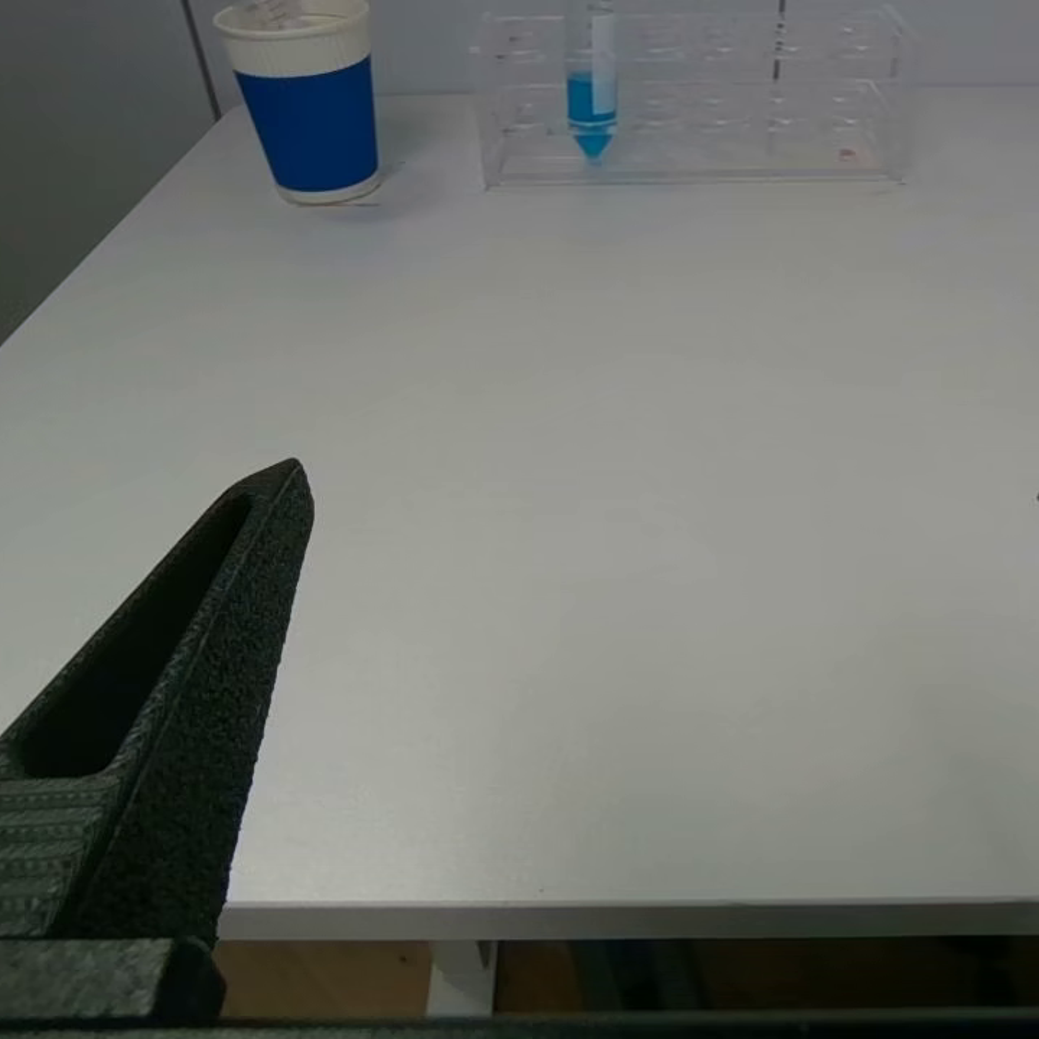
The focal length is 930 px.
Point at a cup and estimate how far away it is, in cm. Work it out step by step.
Pixel: (310, 94)
Opposite edges: (244, 105), (372, 96)
Apparent size = √((372 − 244)² + (105 − 96)²) = 128 px
Real size ≈ 6.7 cm
Distance from the camera = focal length × real size / apparent size = 930 × 6.7 / 128 = 48.7 cm
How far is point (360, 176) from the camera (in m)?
0.524
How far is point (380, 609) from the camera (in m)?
0.292
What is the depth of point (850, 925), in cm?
22.1
